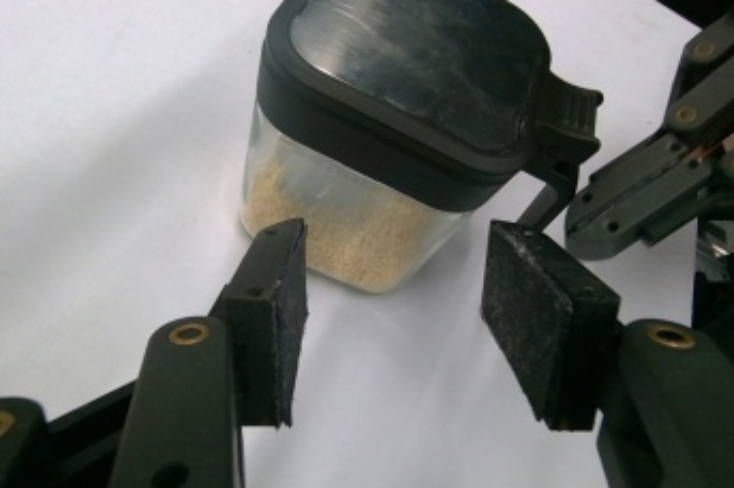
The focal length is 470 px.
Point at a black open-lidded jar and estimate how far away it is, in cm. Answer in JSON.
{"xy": [416, 105], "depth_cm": 11.4}
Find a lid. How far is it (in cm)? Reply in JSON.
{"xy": [403, 73], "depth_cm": 11.7}
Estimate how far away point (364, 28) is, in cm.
12.0
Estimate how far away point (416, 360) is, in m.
0.18
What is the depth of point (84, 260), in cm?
15.9
